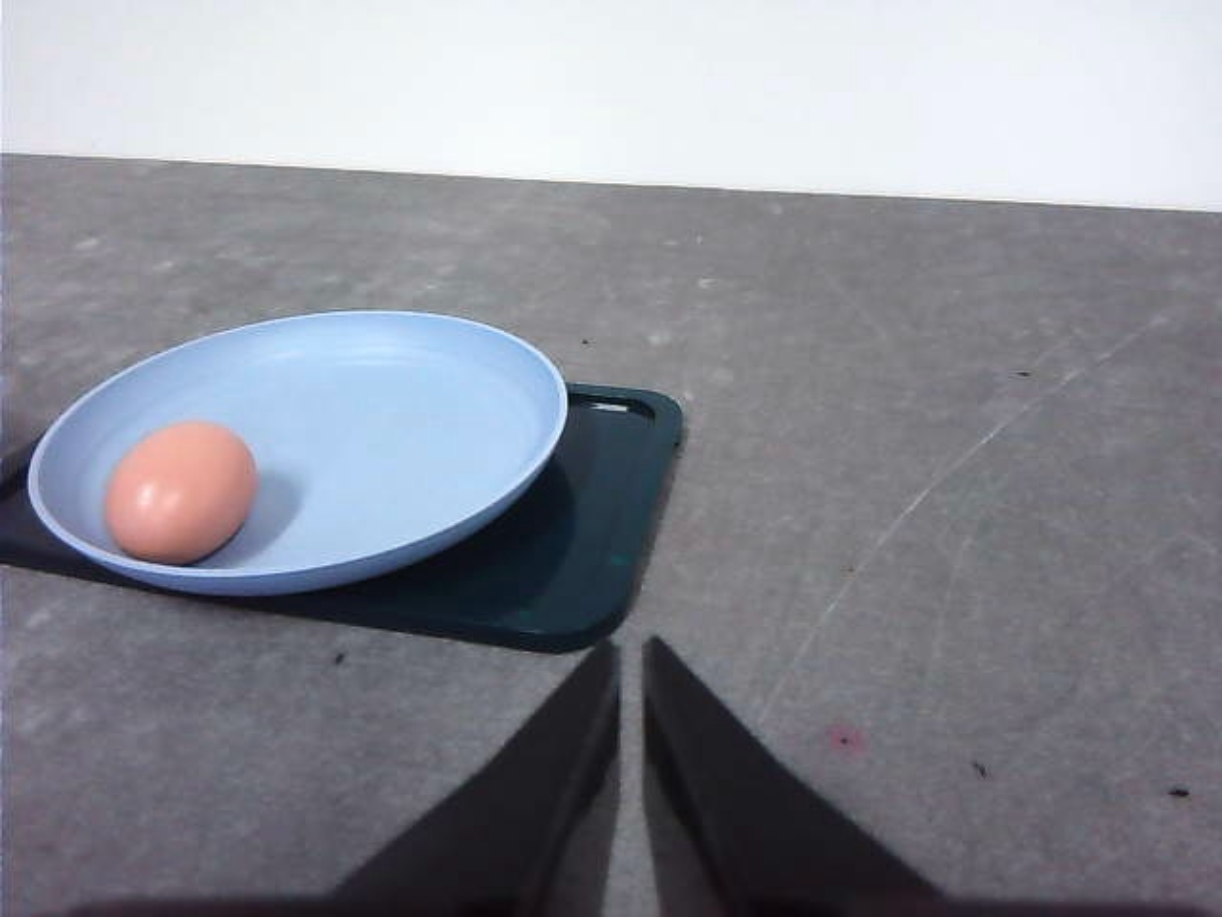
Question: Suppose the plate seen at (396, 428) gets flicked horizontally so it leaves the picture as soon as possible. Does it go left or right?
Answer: Left

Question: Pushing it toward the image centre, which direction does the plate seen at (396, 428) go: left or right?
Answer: Right

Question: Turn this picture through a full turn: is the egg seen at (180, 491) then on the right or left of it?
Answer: Left

